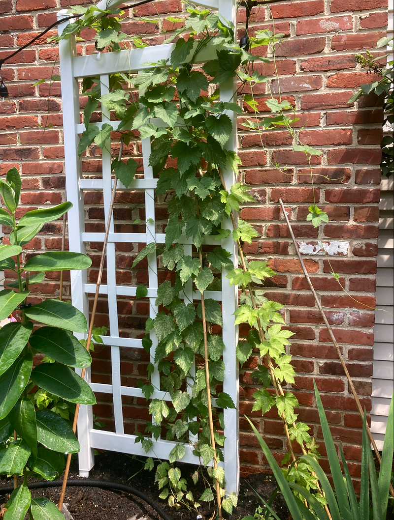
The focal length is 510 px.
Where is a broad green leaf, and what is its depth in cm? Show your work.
Pixel: (57, 261)
Edges: (24, 264), (90, 260)
Size in pixels = √((90 − 24)² + (264 − 260)²) = 66 px
Physical size ≈ 19.1 cm
Distance from the camera = focal length × physical size ÷ size in pixels = 510 × 19.1 ÷ 66 = 147.6 cm
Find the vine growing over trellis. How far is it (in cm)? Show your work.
Pixel: (199, 217)
Edges: (188, 10), (232, 508)
Size in pixels = √((232 − 188)² + (508 − 10)²) = 500 px
Physical size ≈ 163.5 cm
Distance from the camera = focal length × physical size ÷ size in pixels = 510 × 163.5 ÷ 500 = 166.8 cm
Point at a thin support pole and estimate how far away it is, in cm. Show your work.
Pixel: (91, 324)
Edges: (60, 509), (123, 140)
Size in pixels = √((123 − 60)² + (509 − 140)²) = 374 px
Physical size ≈ 123.3 cm
Distance from the camera = focal length × physical size ÷ size in pixels = 510 × 123.3 ÷ 374 = 168.1 cm
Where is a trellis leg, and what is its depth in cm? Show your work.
Pixel: (76, 218)
Edges: (63, 10), (85, 475)
Size in pixels = √((85 − 63)² + (475 − 10)²) = 466 px
Physical size ≈ 164.7 cm
Distance from the camera = focal length × physical size ÷ size in pixels = 510 × 164.7 ÷ 466 = 180.3 cm
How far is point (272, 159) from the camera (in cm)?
180.5
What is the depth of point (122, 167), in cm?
172.4
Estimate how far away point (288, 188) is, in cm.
179.9
